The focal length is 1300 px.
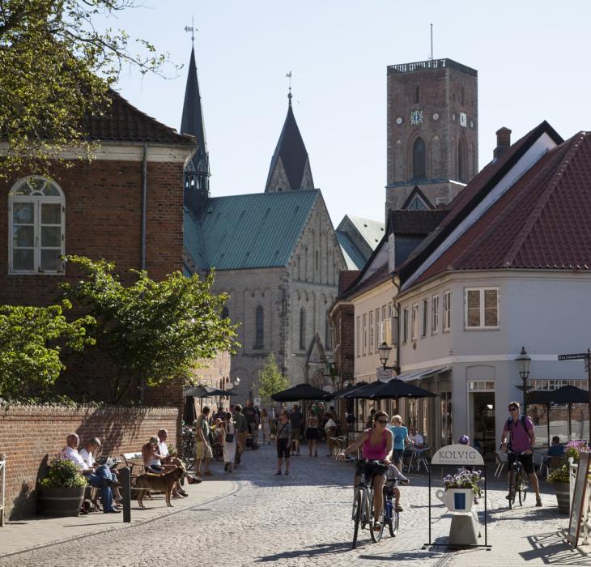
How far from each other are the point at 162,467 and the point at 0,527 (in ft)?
17.4

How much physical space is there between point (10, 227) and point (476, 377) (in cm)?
1474

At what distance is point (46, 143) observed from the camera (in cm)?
1972

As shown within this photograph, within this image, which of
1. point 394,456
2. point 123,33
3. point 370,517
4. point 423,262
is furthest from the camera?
point 423,262

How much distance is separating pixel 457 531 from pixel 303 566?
275 centimetres

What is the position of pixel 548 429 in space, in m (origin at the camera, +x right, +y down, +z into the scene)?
(6.61, 3.82, 33.91)

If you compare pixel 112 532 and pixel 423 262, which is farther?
pixel 423 262

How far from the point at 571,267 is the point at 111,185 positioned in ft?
46.0

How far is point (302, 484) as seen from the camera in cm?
2722

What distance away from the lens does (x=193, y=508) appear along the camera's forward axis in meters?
21.0

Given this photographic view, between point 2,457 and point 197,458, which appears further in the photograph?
point 197,458

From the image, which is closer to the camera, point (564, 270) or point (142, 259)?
point (142, 259)

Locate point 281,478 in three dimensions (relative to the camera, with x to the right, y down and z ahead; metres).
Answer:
(-0.32, 4.43, 29.56)

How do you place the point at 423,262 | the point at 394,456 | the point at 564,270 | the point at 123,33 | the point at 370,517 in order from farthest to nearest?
the point at 423,262
the point at 564,270
the point at 394,456
the point at 123,33
the point at 370,517

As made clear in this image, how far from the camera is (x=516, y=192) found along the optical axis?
41188mm

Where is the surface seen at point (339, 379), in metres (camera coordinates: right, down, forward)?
(2.12, 4.60, 62.28)

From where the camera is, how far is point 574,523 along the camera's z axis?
15094 millimetres

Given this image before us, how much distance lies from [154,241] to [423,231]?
20.7 metres

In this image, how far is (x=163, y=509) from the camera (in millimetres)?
20859

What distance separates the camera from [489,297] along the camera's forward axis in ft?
119

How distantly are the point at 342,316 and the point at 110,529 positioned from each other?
145ft

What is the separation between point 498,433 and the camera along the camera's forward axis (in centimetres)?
3544

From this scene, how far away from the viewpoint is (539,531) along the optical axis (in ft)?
54.8
